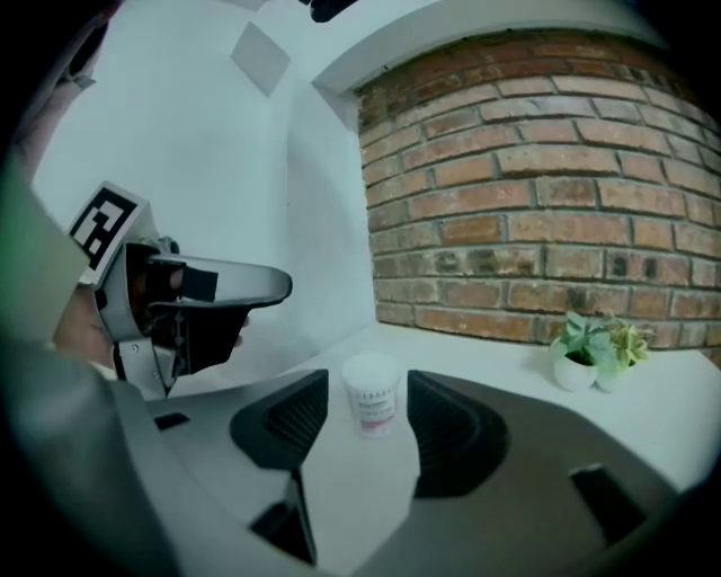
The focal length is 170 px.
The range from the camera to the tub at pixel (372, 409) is 12.3 centimetres.
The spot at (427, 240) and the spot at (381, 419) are 30.8 centimetres apart.
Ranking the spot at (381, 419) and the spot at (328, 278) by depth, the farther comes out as the spot at (328, 278).
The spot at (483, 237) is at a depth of 25.3 centimetres.
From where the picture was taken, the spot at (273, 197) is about 26.1 centimetres away.
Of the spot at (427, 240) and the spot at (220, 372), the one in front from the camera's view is the spot at (220, 372).
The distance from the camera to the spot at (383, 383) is 12.3 centimetres.
